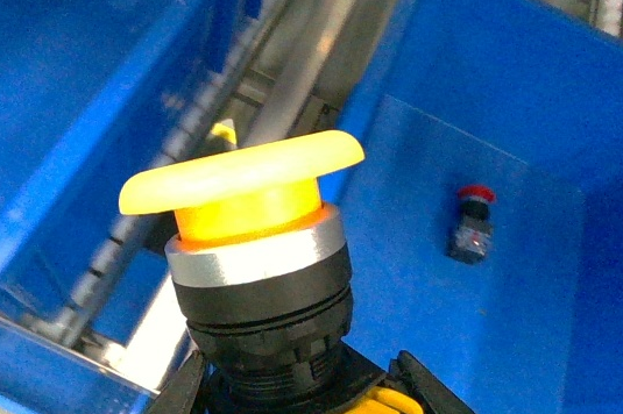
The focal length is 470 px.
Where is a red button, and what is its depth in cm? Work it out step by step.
Location: (473, 223)
Edge pixels: (457, 221), (493, 227)
Size in the image = √((493 − 457)² + (227 − 221)²) = 36 px
Real size ≈ 3.6 cm
Distance = focal length × real size / size in the image = 470 × 3.6 / 36 = 47.0 cm
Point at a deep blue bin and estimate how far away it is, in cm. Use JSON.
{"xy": [549, 327], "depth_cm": 45.7}
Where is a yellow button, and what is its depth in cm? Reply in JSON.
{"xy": [242, 186], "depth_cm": 6.8}
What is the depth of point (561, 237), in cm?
50.4
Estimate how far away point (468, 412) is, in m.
0.076
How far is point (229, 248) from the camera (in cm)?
7.1
